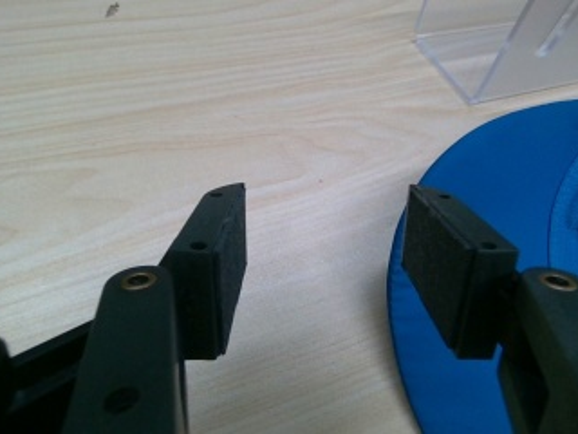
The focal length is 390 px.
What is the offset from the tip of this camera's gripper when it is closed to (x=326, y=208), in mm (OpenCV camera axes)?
(8, 1, 60)

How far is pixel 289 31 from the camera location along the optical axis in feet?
0.782

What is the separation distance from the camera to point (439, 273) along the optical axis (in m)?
0.088

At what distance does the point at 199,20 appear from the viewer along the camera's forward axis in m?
0.236

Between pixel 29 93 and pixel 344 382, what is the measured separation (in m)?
0.193

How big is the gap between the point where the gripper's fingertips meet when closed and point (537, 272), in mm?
54

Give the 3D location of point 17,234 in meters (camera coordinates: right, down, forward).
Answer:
(-0.102, 0.006, 0.150)

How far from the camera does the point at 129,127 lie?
18.4cm

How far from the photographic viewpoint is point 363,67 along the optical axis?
0.224 m

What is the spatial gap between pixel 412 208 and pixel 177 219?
0.312 ft

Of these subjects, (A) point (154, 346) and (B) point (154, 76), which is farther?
(B) point (154, 76)

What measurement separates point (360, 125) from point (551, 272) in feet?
0.453

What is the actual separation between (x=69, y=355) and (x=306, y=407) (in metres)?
0.079

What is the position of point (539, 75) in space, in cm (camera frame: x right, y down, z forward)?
(13.9, -7.9, 21.1)

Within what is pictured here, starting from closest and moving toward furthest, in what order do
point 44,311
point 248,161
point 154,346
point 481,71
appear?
point 154,346
point 44,311
point 248,161
point 481,71

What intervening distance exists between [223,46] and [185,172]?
0.094m

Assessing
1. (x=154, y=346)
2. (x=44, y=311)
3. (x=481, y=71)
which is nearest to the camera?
(x=154, y=346)

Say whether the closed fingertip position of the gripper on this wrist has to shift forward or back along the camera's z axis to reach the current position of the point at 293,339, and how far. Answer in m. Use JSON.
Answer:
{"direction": "forward", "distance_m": 0.029}

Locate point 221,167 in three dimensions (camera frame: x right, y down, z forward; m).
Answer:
(-0.030, -0.022, 0.176)

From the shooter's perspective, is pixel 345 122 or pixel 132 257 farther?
pixel 345 122

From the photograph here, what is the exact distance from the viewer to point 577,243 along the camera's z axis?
154 millimetres

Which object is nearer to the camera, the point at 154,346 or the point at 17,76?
the point at 154,346

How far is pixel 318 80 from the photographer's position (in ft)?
0.704

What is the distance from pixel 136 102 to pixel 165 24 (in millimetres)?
68

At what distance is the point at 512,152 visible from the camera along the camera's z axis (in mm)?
144

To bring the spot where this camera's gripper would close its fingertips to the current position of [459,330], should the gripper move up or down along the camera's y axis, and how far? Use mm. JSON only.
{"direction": "down", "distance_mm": 28}

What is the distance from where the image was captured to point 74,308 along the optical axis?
0.136 metres
